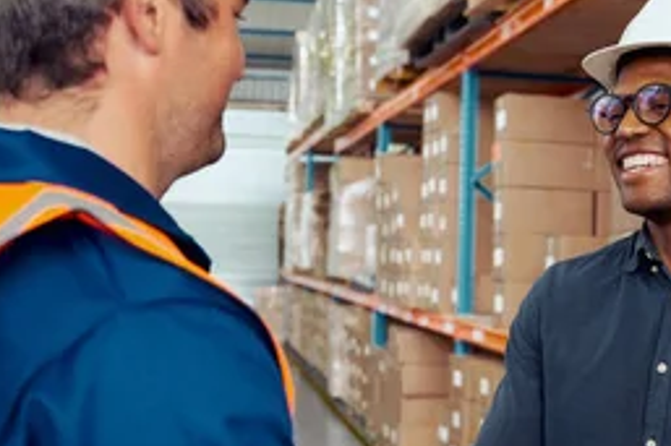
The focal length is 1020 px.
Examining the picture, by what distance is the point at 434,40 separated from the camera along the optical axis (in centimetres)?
642

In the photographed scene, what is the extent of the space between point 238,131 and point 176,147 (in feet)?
51.5

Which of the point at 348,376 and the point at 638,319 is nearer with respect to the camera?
the point at 638,319

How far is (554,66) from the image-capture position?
563 centimetres

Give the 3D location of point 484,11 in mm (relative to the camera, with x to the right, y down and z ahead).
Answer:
(683, -958, 4727)

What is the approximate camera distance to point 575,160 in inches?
188

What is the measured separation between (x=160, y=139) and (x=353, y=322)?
7676 mm

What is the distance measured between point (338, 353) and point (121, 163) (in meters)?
8.70

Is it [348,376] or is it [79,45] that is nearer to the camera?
[79,45]

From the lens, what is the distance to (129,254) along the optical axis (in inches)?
33.1

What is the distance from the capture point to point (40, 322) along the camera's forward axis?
31.4 inches

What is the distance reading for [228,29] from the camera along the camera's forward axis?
1.13m

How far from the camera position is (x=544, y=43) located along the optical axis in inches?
193

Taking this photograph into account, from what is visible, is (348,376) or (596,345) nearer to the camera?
(596,345)

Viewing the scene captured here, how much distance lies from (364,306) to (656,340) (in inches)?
271

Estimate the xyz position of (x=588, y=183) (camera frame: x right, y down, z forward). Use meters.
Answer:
(1.20, -0.19, 4.79)

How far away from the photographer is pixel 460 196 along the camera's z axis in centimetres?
558

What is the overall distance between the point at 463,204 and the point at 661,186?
12.7ft

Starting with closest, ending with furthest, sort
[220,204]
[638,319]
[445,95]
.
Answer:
1. [638,319]
2. [445,95]
3. [220,204]

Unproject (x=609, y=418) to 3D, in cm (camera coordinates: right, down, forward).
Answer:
(44, 32, 160)

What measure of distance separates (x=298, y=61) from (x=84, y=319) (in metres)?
11.5

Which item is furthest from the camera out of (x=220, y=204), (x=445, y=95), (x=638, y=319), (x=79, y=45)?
(x=220, y=204)

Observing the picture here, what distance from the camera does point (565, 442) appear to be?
166 centimetres
